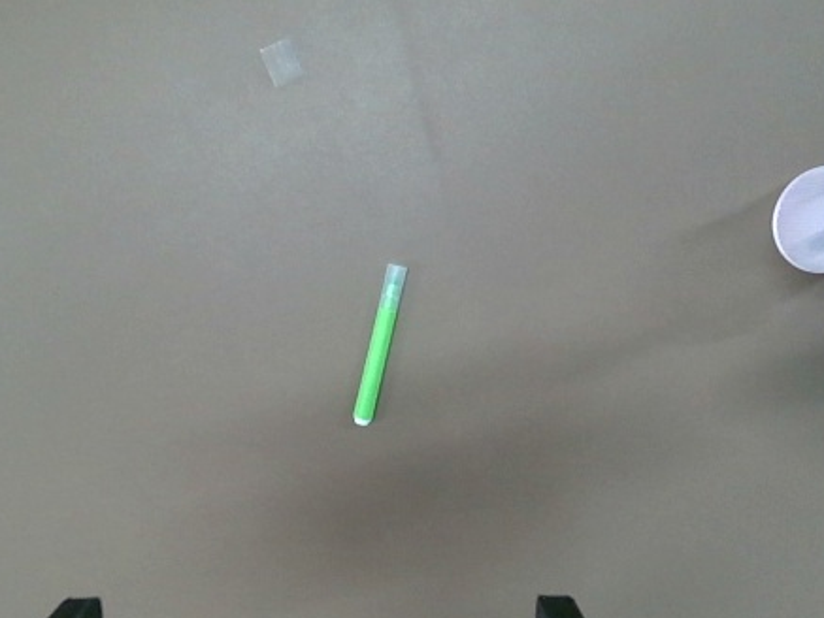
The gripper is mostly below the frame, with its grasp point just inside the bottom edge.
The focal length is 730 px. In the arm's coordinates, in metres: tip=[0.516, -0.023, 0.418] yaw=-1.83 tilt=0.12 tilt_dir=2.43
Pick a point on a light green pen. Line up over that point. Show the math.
Light green pen: at (393, 281)
Going straight down, the gripper lands at: (382, 310)
Error right in the image ≈ 0.010 m
Error up in the image ≈ 0.022 m
Image right, in the arm's axes = (cos(yaw), sin(yaw)) = (cos(-1.83), sin(-1.83)) = (-0.256, -0.967)
Image up, in the arm's axes = (-sin(yaw), cos(yaw)) = (0.967, -0.256)
Move = error right · image right + error up · image up = 0.010 · (-0.256, -0.967) + 0.022 · (0.967, -0.256) = (0.019, -0.015) m
Target = tip + move = (0.516, -0.023) + (0.019, -0.015) = (0.535, -0.038) m
Length of the move = √(0.019² + (-0.015)²) = 0.024 m
Lined up before the move (within 0.02 m)? 0.024 ≥ 0.02, so no
